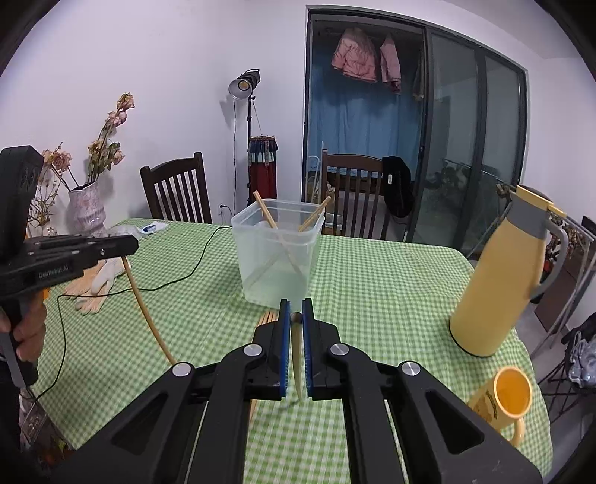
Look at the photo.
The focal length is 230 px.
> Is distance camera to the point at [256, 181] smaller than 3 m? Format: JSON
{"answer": true}
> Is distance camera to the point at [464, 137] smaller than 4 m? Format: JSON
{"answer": true}
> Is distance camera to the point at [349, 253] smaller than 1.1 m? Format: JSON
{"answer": true}
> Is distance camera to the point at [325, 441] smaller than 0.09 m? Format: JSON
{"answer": false}
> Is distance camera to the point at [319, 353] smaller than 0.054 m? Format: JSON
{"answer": false}
